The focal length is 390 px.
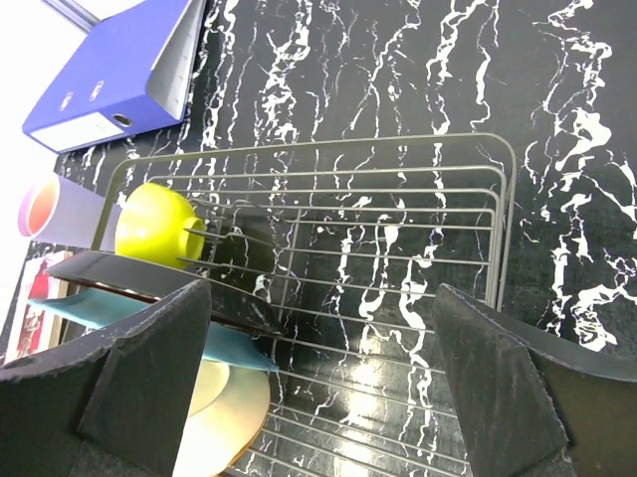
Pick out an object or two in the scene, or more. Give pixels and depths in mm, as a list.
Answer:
- yellow-green bowl [154,224]: 387 mm

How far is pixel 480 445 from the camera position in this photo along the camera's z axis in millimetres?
104

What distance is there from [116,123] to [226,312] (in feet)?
1.538

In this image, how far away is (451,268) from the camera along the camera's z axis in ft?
1.139

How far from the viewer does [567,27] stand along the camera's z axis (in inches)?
13.94

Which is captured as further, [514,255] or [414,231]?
[414,231]

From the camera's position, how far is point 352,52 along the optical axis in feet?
1.523

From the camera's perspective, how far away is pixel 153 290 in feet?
0.831

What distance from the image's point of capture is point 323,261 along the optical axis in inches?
16.08

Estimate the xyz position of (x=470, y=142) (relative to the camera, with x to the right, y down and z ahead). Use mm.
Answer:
(141, -95, 369)

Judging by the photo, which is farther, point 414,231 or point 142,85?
point 142,85

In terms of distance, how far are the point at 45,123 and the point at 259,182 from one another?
424 mm

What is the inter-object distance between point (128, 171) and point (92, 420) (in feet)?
2.019

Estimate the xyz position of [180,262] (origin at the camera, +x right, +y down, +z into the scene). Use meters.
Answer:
(-0.150, 0.021, 0.411)

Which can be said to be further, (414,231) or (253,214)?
(253,214)

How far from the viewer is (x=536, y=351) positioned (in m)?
0.081

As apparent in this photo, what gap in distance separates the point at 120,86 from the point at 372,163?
395mm

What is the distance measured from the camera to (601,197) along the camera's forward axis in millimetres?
307
